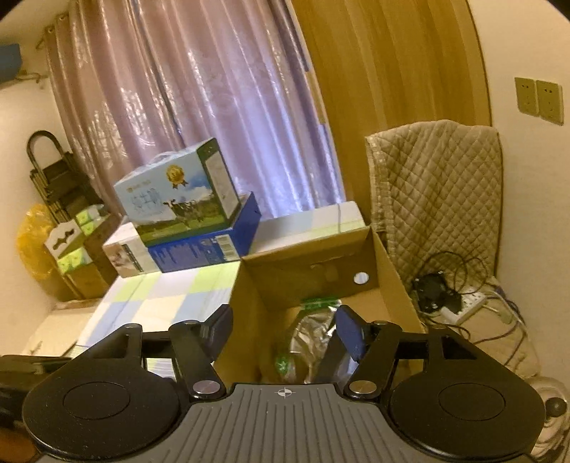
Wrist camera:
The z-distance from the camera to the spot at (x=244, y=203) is 72 cm.
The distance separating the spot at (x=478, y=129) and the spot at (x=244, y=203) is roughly 69 cm.
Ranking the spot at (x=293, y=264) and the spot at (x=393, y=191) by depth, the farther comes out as the spot at (x=393, y=191).
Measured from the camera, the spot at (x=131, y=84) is 126 cm away.
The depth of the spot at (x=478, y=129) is 54 cm.
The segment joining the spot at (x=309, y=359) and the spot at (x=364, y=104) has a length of 60 cm.
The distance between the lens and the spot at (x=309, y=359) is 33 cm.
